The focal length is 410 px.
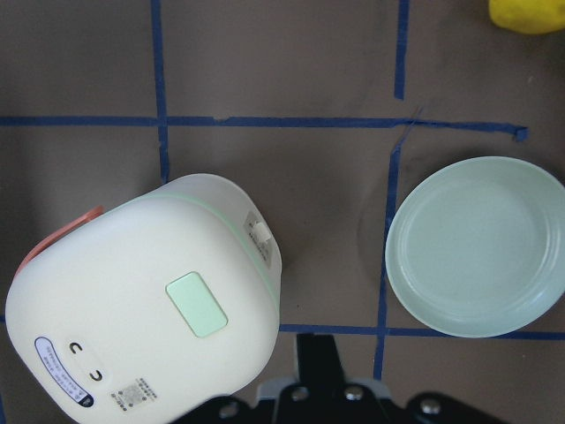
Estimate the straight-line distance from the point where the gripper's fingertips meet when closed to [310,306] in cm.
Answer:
32.4

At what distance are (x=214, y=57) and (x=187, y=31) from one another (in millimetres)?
36

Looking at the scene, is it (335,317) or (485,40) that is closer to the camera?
(485,40)

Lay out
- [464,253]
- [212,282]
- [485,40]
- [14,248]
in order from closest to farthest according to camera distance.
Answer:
1. [212,282]
2. [485,40]
3. [464,253]
4. [14,248]

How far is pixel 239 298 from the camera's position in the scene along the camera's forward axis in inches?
11.09

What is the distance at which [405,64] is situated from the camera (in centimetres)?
40.9

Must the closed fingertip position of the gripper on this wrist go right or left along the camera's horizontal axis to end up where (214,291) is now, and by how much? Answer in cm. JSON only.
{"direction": "left", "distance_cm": 5.8}

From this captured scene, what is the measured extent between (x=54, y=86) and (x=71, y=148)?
66 mm

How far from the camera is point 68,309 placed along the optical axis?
10.99 inches

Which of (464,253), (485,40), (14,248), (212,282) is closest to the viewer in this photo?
(212,282)

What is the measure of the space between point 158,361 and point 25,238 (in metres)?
0.292

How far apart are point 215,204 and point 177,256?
0.180 ft

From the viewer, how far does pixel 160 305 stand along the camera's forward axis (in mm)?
277

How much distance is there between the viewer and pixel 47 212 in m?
0.465

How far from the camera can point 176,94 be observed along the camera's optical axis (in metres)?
0.426

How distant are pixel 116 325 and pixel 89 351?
2.9 centimetres

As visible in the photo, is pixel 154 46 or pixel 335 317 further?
pixel 335 317

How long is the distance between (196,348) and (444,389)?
0.355m

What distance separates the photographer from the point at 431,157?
0.431m

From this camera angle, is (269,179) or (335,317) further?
(335,317)

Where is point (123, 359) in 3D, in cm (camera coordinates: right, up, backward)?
(-11.3, -10.3, -28.8)

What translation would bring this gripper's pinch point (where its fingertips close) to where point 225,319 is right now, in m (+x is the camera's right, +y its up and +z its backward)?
(-0.052, -0.015, -0.119)

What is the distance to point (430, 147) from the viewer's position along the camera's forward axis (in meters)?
0.429

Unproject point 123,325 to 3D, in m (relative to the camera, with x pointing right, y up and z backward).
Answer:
(-0.110, -0.078, -0.281)

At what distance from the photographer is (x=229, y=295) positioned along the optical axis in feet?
0.916

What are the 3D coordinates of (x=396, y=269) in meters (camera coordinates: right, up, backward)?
(0.121, -0.062, -0.442)

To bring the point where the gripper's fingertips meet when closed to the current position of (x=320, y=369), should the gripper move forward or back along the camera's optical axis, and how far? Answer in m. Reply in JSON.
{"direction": "back", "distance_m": 0.030}
